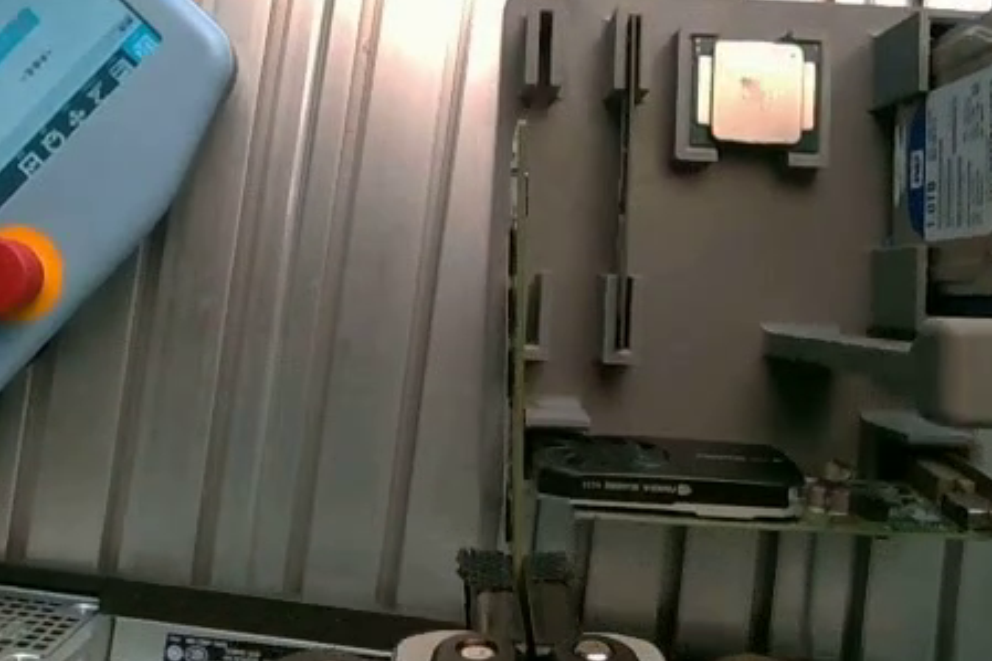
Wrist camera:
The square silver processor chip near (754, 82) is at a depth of 35.9 centimetres.
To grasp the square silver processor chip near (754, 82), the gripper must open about 4.9 centimetres.
